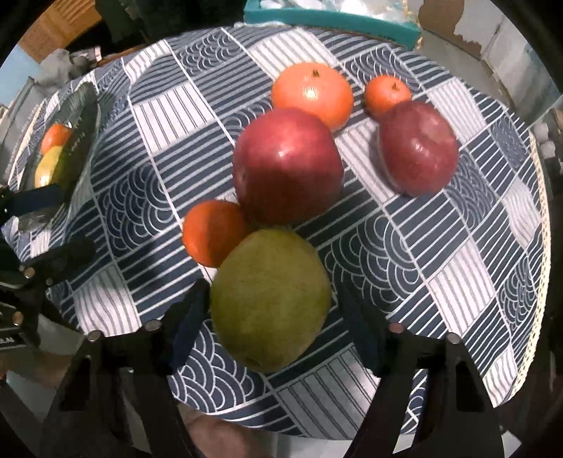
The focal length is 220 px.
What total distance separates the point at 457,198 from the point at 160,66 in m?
0.371

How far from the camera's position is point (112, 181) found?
170mm

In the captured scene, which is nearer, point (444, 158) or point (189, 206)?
point (444, 158)

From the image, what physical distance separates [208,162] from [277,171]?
9.7cm

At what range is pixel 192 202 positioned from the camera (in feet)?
0.566

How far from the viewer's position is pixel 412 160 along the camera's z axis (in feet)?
0.391

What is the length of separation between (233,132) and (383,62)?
19.0 cm

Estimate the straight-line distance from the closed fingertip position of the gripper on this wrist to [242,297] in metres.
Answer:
0.046

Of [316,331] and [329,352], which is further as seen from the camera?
[329,352]

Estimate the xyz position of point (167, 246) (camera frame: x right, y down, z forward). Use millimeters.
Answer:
(-86, 15, 164)

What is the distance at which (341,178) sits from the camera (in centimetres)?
12.0

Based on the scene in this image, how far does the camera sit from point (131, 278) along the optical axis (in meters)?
0.156

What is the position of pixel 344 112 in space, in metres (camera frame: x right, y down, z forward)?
(0.054, -0.086, 0.140)

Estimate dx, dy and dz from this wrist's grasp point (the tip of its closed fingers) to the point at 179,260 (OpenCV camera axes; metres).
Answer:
(-0.075, -0.010, 0.032)

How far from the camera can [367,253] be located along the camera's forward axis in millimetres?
155

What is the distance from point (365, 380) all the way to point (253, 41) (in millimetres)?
349

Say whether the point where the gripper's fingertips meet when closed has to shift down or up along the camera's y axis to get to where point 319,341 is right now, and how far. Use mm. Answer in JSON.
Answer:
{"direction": "down", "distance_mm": 43}

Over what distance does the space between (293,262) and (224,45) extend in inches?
10.61

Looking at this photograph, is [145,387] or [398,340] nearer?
[145,387]

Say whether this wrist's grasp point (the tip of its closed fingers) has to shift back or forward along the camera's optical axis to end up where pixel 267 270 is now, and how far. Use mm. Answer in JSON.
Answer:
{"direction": "back", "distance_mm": 39}

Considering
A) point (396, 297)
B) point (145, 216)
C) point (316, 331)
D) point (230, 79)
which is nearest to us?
point (316, 331)

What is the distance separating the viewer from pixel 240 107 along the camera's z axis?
0.187 meters

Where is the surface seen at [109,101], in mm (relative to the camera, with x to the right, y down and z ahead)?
(-243, -188, 215)

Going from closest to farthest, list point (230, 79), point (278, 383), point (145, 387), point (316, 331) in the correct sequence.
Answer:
point (145, 387) < point (316, 331) < point (278, 383) < point (230, 79)

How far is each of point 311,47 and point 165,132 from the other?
18.5cm

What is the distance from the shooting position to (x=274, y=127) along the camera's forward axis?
106 millimetres

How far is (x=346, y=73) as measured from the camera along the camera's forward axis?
181 mm
